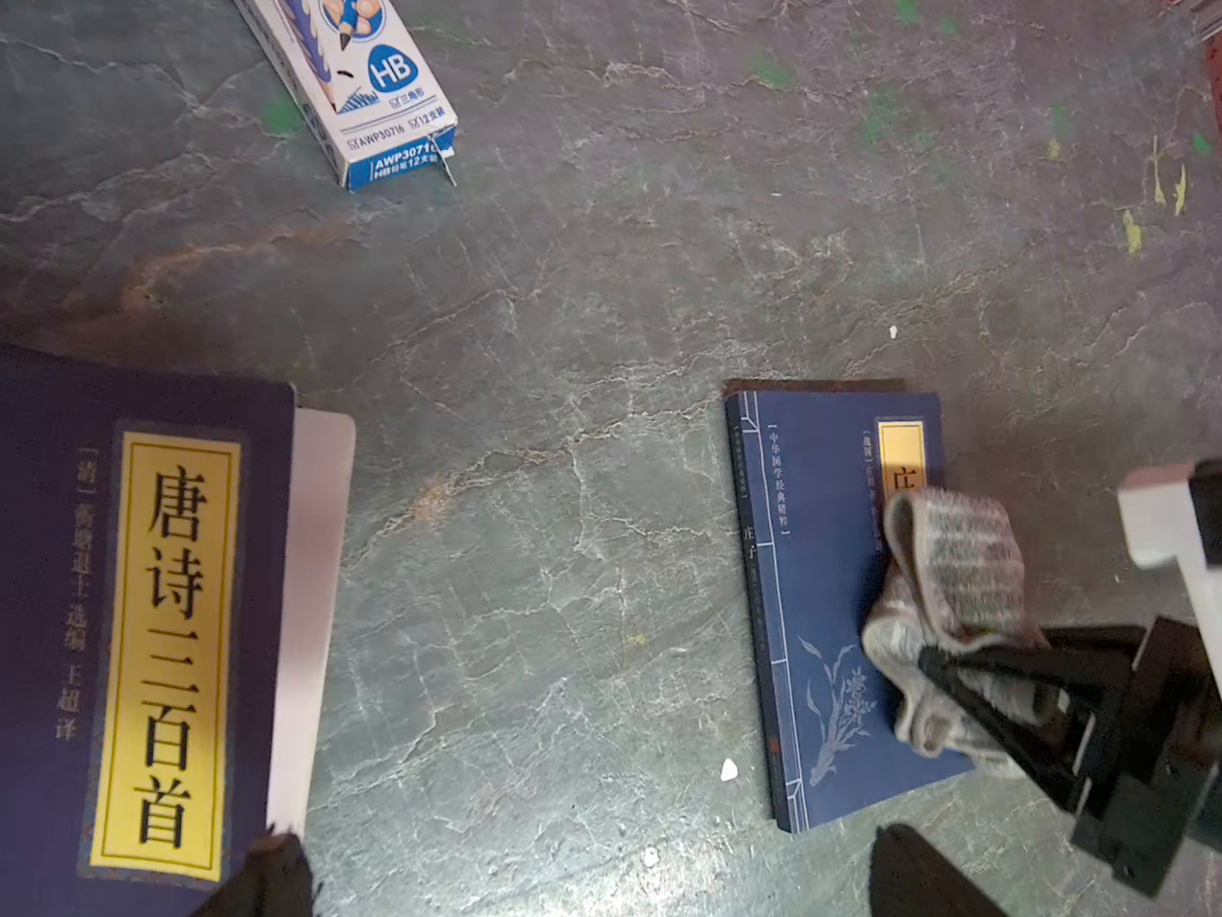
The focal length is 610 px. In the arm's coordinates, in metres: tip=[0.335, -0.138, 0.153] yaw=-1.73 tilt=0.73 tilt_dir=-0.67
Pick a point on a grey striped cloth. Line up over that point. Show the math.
Grey striped cloth: pixel (953, 576)
Spot straight below the gripper: (433, 719)
Error right in the picture ~ 0.232 m
Error up in the picture ~ 0.050 m
Picture right, in the arm's axes = (cos(yaw), sin(yaw)) = (cos(-1.73), sin(-1.73)) = (-0.159, -0.987)
Picture up, in the arm's axes = (-sin(yaw), cos(yaw)) = (0.987, -0.159)
Move = error right * picture right + error up * picture up = 0.232 * (-0.159, -0.987) + 0.050 * (0.987, -0.159) = (0.012, -0.237) m
New position = tip + move = (0.335, -0.138) + (0.012, -0.237) = (0.347, -0.375) m
Distance to move = sqrt(0.012**2 + (-0.237)**2) = 0.237 m
Lined up before moving (within 0.02 m)? 0.237 >= 0.02, so no
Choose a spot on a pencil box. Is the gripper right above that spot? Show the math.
Pencil box: pixel (368, 76)
Spot straight below the gripper: (433, 719)
Error right in the picture ~ -0.034 m
Error up in the picture ~ 0.218 m
Picture right, in the arm's axes = (cos(yaw), sin(yaw)) = (cos(-1.73), sin(-1.73)) = (-0.159, -0.987)
Picture up, in the arm's axes = (-sin(yaw), cos(yaw)) = (0.987, -0.159)
Move = error right * picture right + error up * picture up = -0.034 * (-0.159, -0.987) + 0.218 * (0.987, -0.159) = (0.221, -0.001) m
New position = tip + move = (0.335, -0.138) + (0.221, -0.001) = (0.556, -0.139) m
Distance to move = sqrt(0.221**2 + (-0.001)**2) = 0.221 m
Lined up (within 0.02 m)? 0.221 >= 0.02, so no
